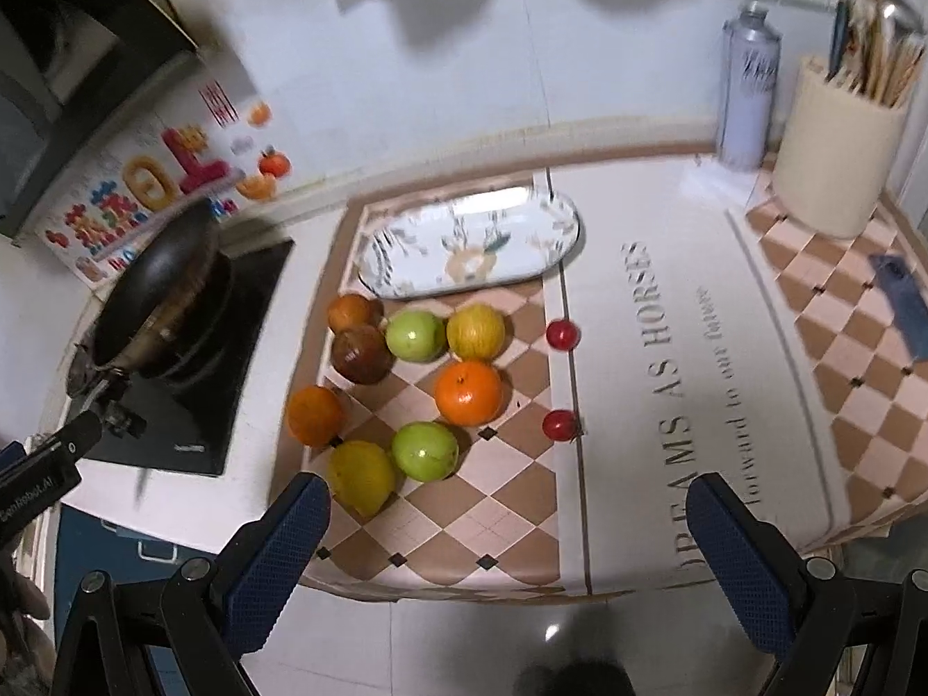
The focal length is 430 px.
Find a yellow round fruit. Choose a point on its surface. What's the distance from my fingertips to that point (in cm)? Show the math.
Where the fingertips would meet: at (512, 472), depth ≈ 12.9 cm
Yellow round fruit: at (477, 328), depth ≈ 41.0 cm
Ahead = object depth - fingertip depth = 41.0 - 12.9 = 28.1 cm
Right of the fingertips ≈ -3.1 cm
Down from the fingertips ≈ -6.1 cm
Straight-line distance = √(ahead² + right² + down²) = √(28.1² + (-3.1)² + (-6.1)²) = 28.9 cm
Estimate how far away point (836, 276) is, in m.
0.400
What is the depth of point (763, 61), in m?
0.365
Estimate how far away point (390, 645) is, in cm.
95.8
